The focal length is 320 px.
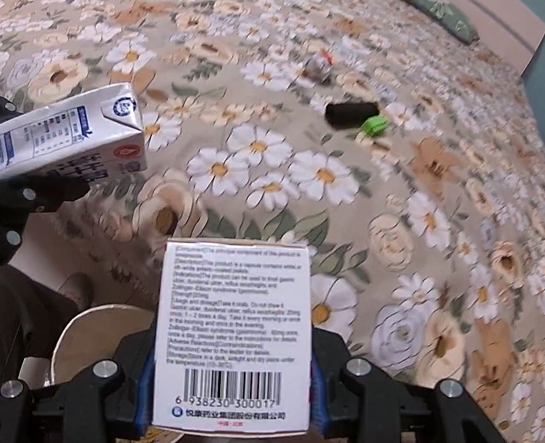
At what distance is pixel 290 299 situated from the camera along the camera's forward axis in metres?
0.09

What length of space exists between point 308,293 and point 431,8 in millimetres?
1897

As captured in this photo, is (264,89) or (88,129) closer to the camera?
(88,129)

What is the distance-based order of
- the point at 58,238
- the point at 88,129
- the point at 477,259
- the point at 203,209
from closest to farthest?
the point at 88,129 → the point at 203,209 → the point at 477,259 → the point at 58,238

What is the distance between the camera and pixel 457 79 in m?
0.83

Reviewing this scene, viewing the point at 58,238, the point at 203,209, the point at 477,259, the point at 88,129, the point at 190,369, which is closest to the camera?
the point at 190,369

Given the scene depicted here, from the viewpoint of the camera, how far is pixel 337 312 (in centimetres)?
29.6

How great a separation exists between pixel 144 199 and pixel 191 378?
27.7 cm

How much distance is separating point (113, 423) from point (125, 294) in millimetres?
771

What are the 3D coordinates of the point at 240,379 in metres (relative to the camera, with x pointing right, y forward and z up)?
(-0.007, 0.075, -0.040)

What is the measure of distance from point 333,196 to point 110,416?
312 mm

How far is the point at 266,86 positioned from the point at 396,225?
26.8 cm

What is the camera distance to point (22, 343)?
334 mm

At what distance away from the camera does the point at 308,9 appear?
0.74 meters

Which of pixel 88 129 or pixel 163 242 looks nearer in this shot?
pixel 88 129

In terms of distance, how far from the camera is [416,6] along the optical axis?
1.34 meters

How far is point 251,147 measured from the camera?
358 mm

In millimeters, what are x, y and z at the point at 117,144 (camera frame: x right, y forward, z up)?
(-76, 143, 39)

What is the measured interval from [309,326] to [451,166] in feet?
1.68

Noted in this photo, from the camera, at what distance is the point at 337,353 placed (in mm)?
86

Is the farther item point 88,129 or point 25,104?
point 25,104

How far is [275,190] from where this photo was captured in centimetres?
32.9

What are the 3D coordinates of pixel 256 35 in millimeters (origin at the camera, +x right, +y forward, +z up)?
(-21, 537, 353)
